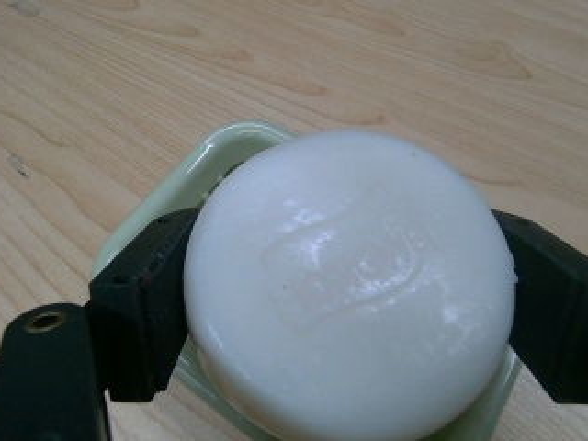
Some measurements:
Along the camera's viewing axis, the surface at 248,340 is 7 cm out.
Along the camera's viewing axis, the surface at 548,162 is 17 cm out.
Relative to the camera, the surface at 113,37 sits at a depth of 23 cm.
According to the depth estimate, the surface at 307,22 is 22 cm from the camera.
